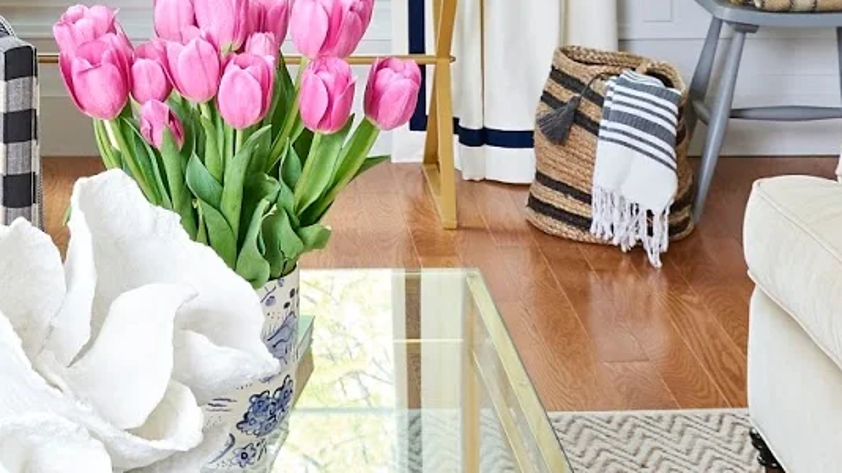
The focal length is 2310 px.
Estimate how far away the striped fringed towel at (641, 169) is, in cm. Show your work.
Edge pixels: (649, 75), (625, 249)
Actual size ≈ 35.0 cm
Size in pixels = √((649 - 625)² + (249 - 75)²) = 176 px
Distance from the camera = focal length · actual size / size in pixels = 2310 · 35.0 / 176 = 459.4 cm
